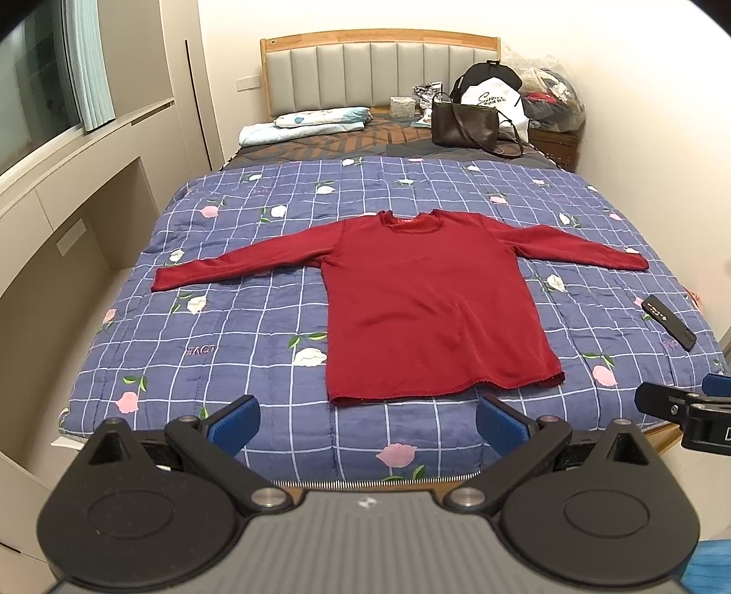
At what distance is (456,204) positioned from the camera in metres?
0.879

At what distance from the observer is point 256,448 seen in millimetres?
439

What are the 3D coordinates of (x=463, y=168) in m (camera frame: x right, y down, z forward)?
(0.329, -0.513, 1.058)

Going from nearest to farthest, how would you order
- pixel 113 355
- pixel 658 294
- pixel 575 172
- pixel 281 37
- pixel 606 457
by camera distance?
pixel 606 457 → pixel 113 355 → pixel 658 294 → pixel 281 37 → pixel 575 172

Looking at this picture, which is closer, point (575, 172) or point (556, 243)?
point (556, 243)

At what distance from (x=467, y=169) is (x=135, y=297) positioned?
3.516 ft

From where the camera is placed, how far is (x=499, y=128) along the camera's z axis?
51.30 inches

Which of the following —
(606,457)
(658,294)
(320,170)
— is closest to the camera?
(606,457)

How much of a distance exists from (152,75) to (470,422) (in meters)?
2.249

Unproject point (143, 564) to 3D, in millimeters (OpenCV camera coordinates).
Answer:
(-37, 40, 34)

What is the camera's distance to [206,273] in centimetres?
69.8

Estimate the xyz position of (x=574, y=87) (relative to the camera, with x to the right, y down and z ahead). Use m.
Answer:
(1.475, -1.642, 1.669)

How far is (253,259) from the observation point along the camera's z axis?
0.732m

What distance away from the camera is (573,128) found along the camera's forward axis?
1.746 meters

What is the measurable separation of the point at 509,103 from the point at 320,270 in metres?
1.463

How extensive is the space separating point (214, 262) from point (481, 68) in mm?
1835

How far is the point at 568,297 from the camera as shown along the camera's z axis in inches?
24.42

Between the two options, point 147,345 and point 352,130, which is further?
point 352,130

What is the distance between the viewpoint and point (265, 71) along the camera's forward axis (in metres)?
1.624

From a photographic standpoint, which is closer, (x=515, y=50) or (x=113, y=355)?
(x=113, y=355)

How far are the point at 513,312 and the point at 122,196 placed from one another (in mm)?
1840

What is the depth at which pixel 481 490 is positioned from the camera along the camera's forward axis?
6.2 centimetres

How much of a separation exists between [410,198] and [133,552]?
0.957m
